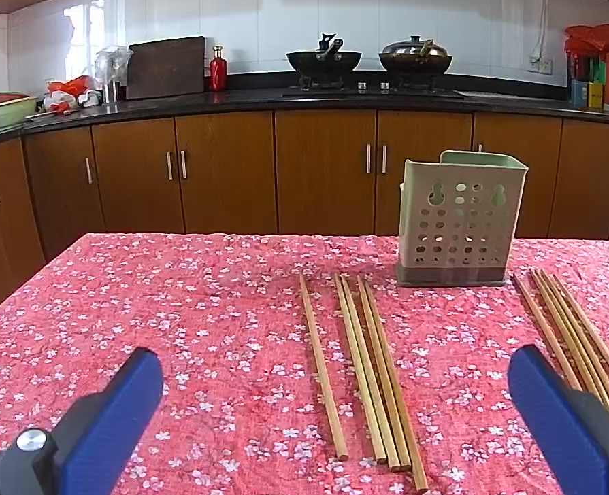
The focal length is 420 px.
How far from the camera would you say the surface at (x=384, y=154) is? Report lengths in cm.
152.9
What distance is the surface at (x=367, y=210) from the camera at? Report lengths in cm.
162.1
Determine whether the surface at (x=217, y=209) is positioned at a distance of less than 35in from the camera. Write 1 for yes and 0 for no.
0
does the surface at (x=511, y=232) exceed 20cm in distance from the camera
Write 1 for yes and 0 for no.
1
